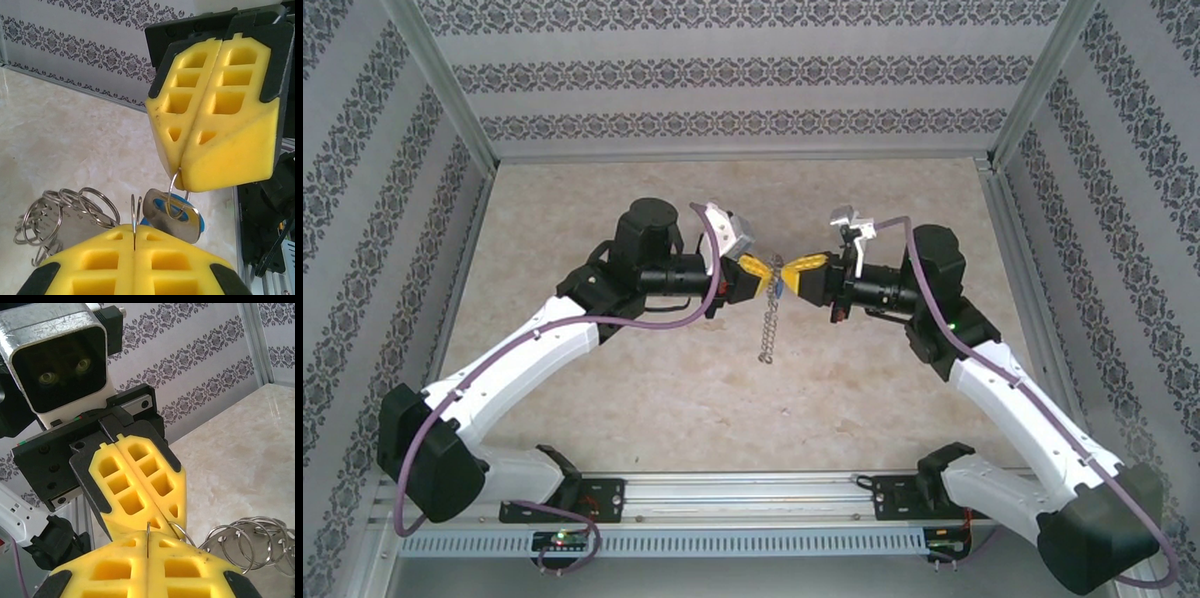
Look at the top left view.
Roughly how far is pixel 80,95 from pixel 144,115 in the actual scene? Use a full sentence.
The actual distance between pixel 80,95 and pixel 144,115 is close to 7 inches.

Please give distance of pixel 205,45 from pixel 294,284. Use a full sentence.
The 3D distance between pixel 205,45 and pixel 294,284 comes to 18 inches.

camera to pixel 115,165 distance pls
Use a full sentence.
In this image, the depth of pixel 115,165 is roughly 20 inches.

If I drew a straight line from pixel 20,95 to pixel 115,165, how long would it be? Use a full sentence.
The segment joining pixel 20,95 and pixel 115,165 has a length of 12 inches.

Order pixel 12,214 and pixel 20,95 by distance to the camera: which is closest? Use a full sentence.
Between pixel 12,214 and pixel 20,95, the lens is nearest to pixel 12,214.

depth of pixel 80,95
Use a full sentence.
From where the picture was taken, pixel 80,95 is about 25 inches away.

